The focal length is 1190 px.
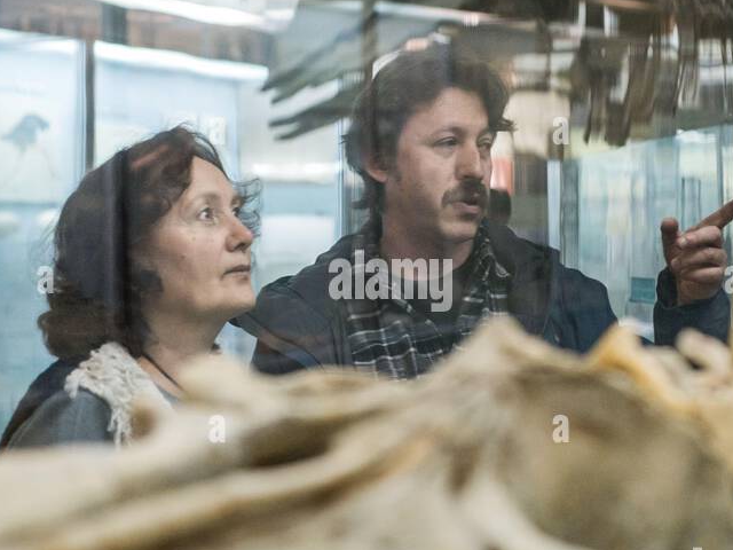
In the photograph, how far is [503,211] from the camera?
1.94 meters

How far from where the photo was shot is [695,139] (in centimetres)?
208

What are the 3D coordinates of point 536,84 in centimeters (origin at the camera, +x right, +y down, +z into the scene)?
(29, -33, 205)

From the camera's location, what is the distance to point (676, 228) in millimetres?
2006

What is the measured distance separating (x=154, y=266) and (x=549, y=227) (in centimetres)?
66

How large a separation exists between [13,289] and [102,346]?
18cm

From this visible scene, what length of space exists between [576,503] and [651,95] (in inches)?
55.8

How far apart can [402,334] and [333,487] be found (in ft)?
3.53

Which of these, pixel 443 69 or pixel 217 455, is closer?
pixel 217 455

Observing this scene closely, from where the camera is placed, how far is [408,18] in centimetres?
200

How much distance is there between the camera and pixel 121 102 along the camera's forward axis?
188 cm

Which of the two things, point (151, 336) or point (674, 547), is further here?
point (151, 336)

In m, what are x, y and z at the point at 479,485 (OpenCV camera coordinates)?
(0.07, 0.14, 0.77)

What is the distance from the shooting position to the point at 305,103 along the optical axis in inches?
76.3

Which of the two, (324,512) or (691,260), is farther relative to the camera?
(691,260)

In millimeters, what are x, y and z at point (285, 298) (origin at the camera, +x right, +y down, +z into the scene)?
(-126, 37, 1853)

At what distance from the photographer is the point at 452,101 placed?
1.96m

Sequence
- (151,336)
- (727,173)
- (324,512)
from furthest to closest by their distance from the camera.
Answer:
(727,173), (151,336), (324,512)

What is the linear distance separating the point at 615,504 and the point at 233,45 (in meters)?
1.29

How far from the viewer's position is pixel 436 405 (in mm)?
808

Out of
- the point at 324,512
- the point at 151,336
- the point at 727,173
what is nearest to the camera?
the point at 324,512

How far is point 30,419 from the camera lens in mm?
1710
